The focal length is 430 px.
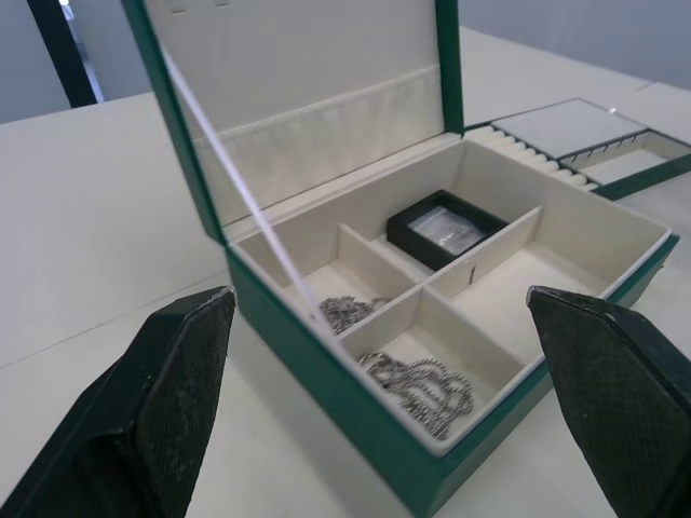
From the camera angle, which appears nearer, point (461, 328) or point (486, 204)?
point (461, 328)

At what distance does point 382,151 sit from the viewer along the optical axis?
324mm

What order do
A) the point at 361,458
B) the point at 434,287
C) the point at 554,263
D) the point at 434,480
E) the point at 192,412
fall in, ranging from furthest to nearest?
the point at 554,263 > the point at 434,287 > the point at 361,458 > the point at 434,480 > the point at 192,412

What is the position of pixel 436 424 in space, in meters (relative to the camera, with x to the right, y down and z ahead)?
(0.047, 0.084, 0.215)

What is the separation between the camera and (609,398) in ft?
0.23

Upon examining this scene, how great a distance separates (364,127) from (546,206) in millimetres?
146

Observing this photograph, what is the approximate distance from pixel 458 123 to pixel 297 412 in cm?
26.0

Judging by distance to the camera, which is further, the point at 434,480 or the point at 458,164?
the point at 458,164

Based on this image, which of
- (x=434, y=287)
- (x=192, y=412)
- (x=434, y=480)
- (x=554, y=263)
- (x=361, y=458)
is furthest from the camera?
(x=554, y=263)

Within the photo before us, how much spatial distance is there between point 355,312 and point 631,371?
208 millimetres

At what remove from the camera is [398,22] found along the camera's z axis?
0.985ft

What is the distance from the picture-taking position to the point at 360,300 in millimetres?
284

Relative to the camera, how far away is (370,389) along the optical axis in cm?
17.3

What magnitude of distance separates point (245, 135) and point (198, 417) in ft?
0.69

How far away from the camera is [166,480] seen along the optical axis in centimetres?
6.2

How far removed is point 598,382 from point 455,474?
0.10m

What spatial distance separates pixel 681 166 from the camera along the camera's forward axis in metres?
0.42

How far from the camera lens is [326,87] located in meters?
0.28

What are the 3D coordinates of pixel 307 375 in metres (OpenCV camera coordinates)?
(-0.020, 0.061, 0.223)

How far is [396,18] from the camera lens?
0.978ft

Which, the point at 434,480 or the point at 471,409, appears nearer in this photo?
the point at 434,480

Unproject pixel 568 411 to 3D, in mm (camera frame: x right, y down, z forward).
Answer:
(44, 30, 83)
